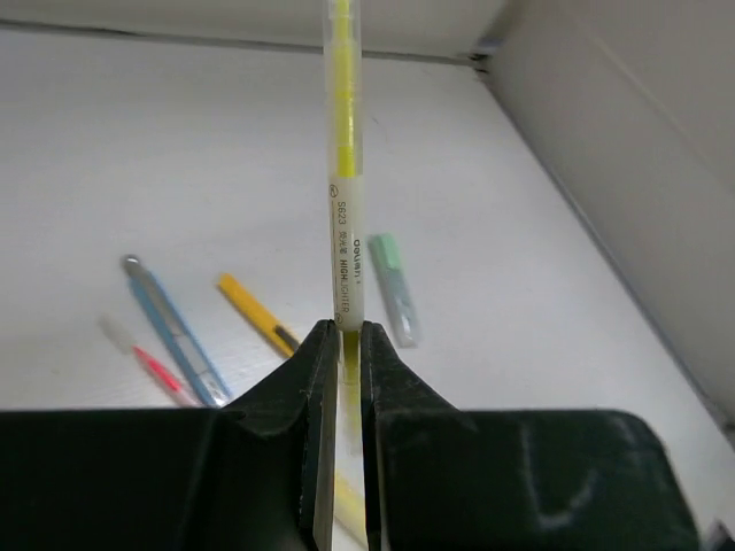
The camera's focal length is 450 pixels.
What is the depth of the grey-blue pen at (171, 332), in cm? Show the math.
Physical span ≈ 2.0 cm
Opposite edges: (161, 339), (185, 324)
Span in the image = √((185 - 161)² + (339 - 324)²) = 28 px
Distance from the camera = focal length · physical span / span in the image = 450 · 2.0 / 28 = 32.1 cm
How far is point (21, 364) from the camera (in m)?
0.290
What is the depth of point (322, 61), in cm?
58.0
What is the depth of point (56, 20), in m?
0.446
